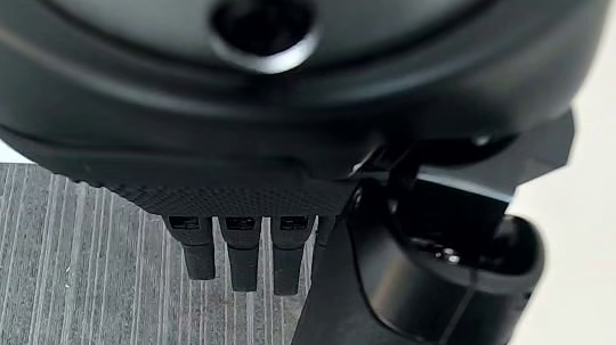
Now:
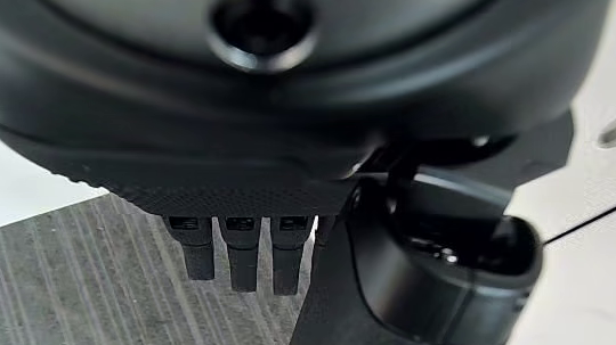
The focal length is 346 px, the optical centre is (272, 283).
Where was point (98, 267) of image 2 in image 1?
hidden
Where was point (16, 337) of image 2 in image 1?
[92, 265]
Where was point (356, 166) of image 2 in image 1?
on the gripper
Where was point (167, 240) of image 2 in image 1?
hidden
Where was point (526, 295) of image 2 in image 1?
on the gripper
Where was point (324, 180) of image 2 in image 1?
on the gripper
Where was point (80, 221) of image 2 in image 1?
hidden
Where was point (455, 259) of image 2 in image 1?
on the gripper
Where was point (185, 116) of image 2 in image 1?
on the gripper
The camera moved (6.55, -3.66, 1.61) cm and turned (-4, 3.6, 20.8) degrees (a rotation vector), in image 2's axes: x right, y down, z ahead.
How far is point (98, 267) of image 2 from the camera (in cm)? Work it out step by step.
Same point in image 1: hidden, so can't triangulate
Depth by eye ≈ 55.6 cm
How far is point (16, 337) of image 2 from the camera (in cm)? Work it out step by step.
Same point in image 1: (92, 265)
Lens distortion: small
With the camera's turn undone = (92, 265) rotated by (4, -3.6, -20.8) degrees = (65, 312)
Disparity in x = 65 - 16 = 49 px
Pixels from centre = 65 - 272 = -207 px
Depth = (focal length × move right - pixels from centre × move ahead) / disparity = (346 × 6.55 - (-207) × 1.61) / 49 = (2266.3 - (-333.27)) / 49 = 2599.57 / 49 = 53.1 cm
